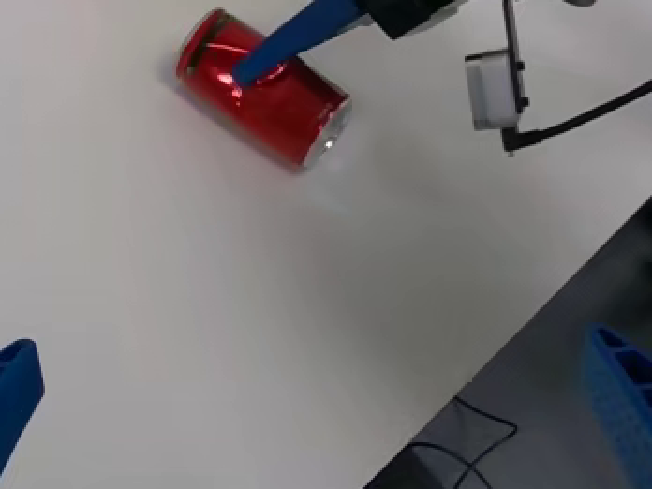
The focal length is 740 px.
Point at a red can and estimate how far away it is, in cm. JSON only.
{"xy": [293, 111], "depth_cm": 43.4}
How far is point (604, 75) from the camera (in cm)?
65.2
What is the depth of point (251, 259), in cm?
41.2
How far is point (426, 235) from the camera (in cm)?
46.5
